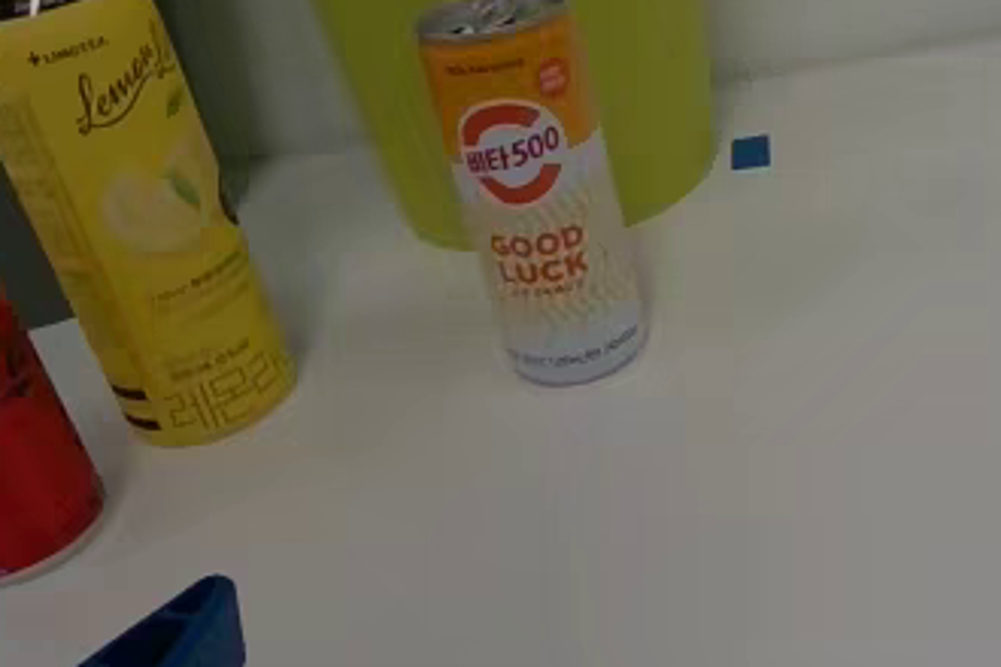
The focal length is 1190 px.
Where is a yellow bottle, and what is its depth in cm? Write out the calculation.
Pixel: (116, 198)
Edges: (13, 189), (196, 101)
Size in the image = sqrt((196 - 13)^2 + (189 - 101)^2) = 203 px
Physical size: about 6.5 cm
Depth = focal length * physical size / size in the image = 1190 * 6.5 / 203 = 38.1 cm
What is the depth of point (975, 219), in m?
0.49
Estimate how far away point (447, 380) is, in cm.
44.9
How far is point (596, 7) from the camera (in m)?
0.49
